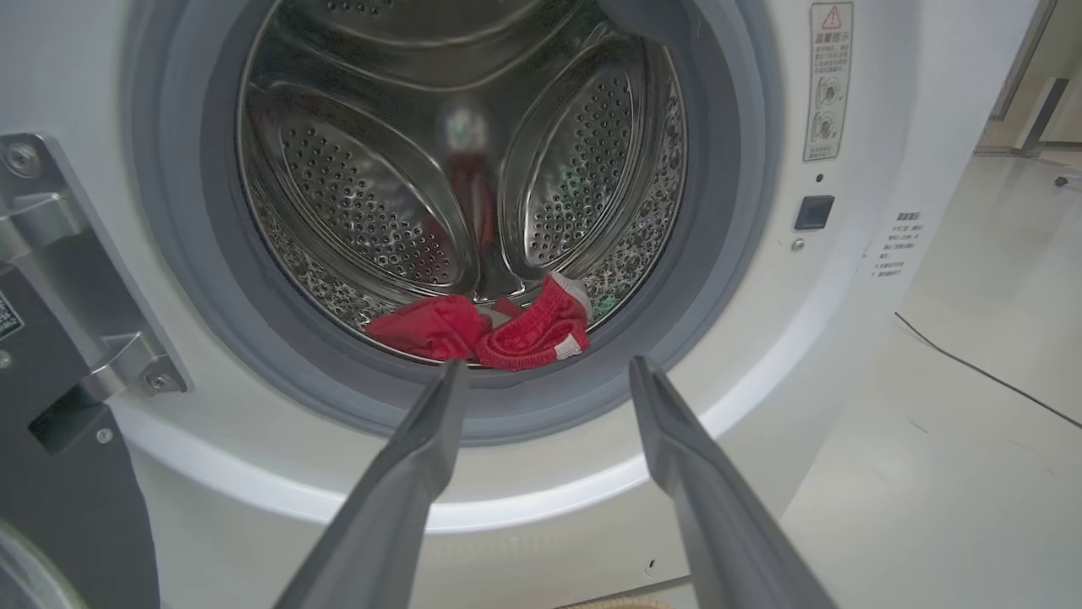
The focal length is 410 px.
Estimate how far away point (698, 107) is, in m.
0.23
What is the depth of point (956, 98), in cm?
20.1
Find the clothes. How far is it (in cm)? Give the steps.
Position in the image: (507, 334)
Endpoints: (398, 350), (589, 310)
Span in pixels = √((589 - 398)² + (350 - 310)²) = 195 px
Actual span ≈ 14.9 cm
Distance from the camera = focal length · actual span / span in pixels = 410 · 14.9 / 195 = 31.3 cm
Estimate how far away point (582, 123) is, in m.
0.48
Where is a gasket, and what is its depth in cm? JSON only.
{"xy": [194, 280], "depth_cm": 17.3}
